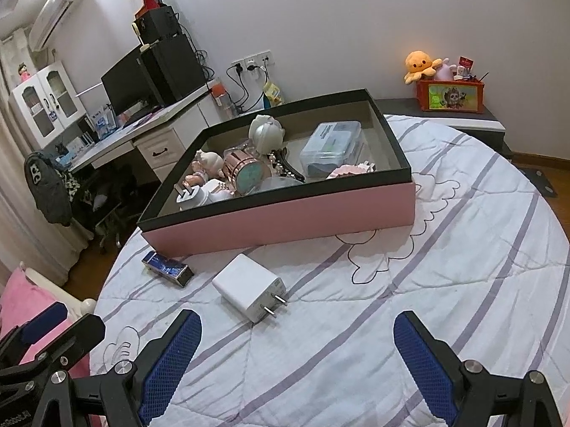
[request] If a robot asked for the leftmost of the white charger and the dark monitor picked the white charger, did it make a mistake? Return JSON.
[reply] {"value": "yes"}
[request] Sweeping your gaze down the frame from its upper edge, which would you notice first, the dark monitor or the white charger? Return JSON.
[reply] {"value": "the dark monitor"}
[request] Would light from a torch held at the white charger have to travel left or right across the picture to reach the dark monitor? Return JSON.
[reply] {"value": "left"}
